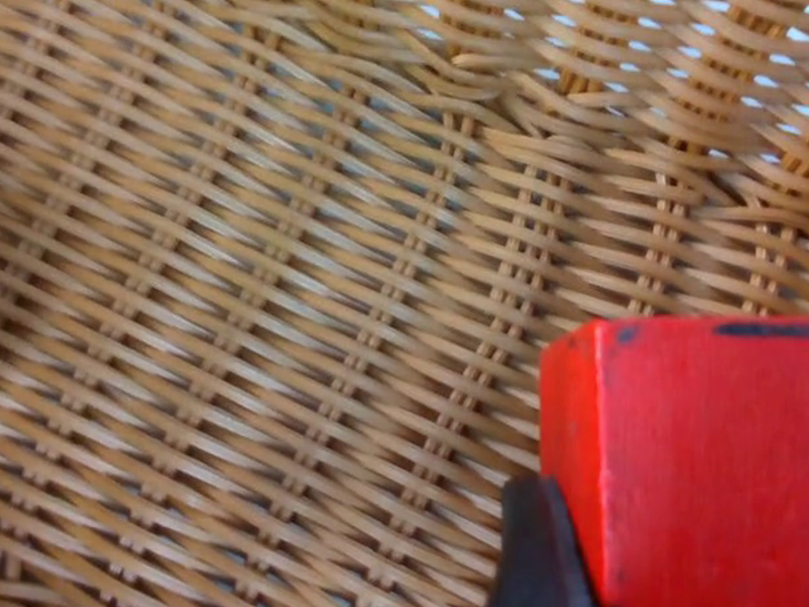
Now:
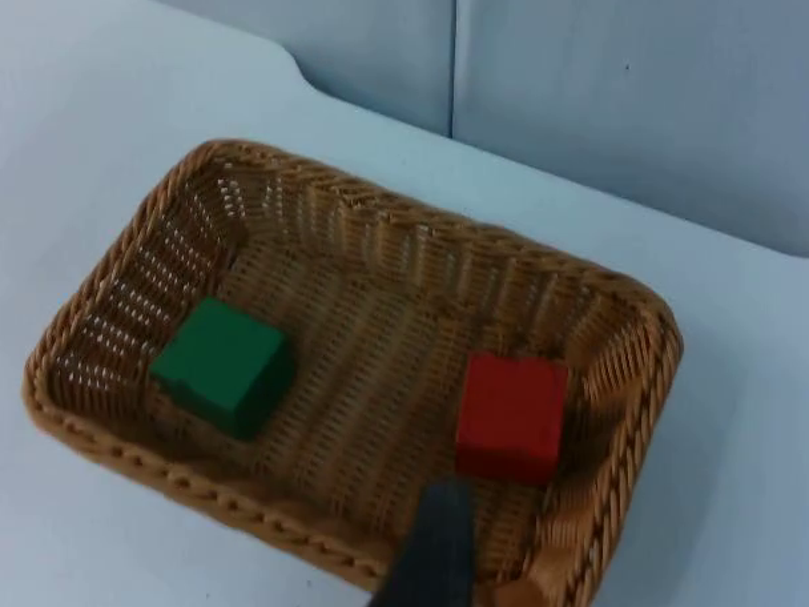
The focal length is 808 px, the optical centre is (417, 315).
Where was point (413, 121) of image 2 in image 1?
out of view
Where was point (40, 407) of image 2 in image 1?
out of view
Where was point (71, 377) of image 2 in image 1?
out of view
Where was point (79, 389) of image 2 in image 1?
out of view
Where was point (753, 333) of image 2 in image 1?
out of view
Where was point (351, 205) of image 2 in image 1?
out of view
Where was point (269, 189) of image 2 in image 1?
out of view
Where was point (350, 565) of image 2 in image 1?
out of view
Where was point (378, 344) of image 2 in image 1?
[324, 205]
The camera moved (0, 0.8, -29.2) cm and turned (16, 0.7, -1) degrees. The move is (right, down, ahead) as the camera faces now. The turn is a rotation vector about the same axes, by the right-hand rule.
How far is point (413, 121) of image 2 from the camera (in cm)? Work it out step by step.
Match in image 1: out of view, so can't triangulate
Estimated depth ≈ 59.5 cm
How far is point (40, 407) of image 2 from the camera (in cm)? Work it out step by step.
Match in image 1: out of view, so can't triangulate
Estimated depth ≈ 39.5 cm
